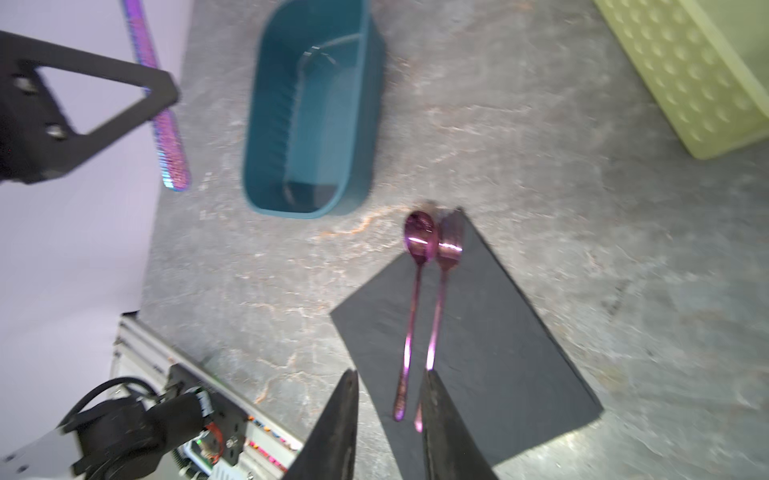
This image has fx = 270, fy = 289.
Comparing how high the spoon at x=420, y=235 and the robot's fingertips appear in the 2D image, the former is higher.
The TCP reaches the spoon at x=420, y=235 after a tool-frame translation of 4cm right, 4cm down and 18cm forward.
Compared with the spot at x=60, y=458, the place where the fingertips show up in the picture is higher.
